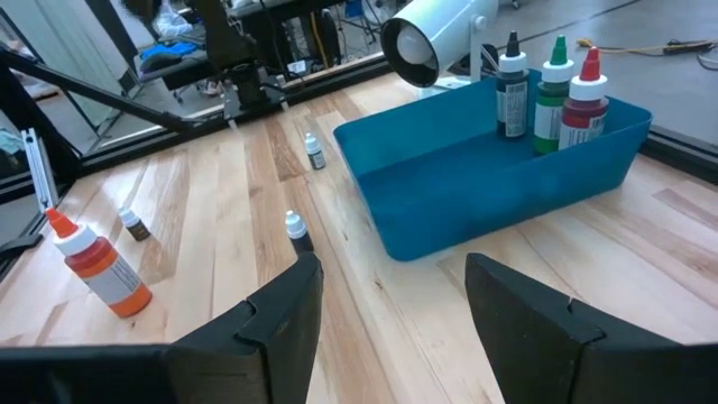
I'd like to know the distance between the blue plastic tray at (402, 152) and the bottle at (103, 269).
about 334 millimeters

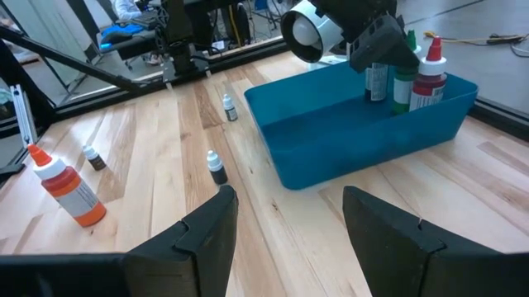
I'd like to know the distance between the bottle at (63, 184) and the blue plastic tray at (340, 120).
about 380 millimeters

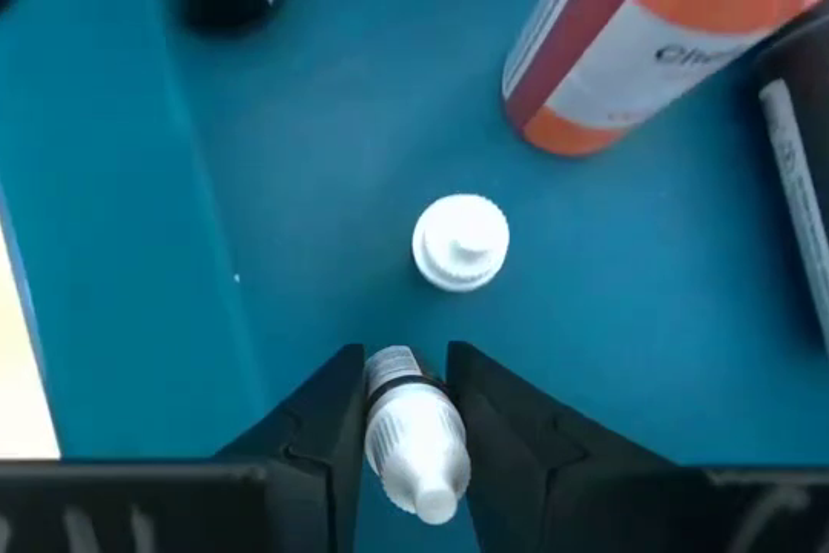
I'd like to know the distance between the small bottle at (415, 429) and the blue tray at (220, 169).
about 86 millimeters

